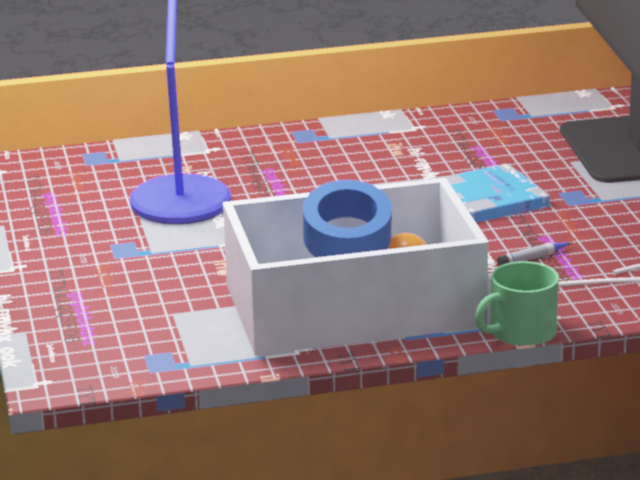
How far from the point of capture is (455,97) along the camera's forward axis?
3292 mm

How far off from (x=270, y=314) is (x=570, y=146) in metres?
0.761

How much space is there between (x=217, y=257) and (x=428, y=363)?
1.318 feet

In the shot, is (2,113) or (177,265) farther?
(2,113)

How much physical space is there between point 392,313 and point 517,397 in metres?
1.024

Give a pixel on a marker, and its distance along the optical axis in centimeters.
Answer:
(531, 253), 278.2 centimeters

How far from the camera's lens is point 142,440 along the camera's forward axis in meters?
3.434

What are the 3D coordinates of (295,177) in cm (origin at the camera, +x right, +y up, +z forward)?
(-3.6, 9.2, 305.2)

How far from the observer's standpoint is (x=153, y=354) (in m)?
2.577

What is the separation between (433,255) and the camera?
100.89 inches

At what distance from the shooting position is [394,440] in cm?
354.4

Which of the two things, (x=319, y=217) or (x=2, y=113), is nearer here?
(x=319, y=217)

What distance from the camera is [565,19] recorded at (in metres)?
5.682

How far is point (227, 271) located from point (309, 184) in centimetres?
34.6

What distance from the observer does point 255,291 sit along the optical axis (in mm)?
2530

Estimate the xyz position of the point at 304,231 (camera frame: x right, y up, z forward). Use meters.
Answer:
(-0.020, 0.011, 2.627)

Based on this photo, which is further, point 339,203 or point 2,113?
point 2,113

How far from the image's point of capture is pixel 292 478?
353.1 cm
